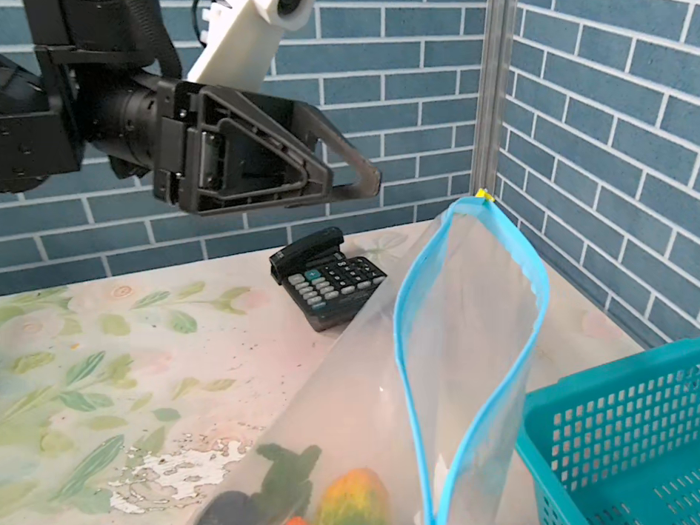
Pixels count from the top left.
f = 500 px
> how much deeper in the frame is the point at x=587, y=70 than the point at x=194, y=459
Roughly 5.5 in.
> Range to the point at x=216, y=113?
Roughly 10.8 in.
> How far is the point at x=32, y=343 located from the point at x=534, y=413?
Roughly 21.3 in.
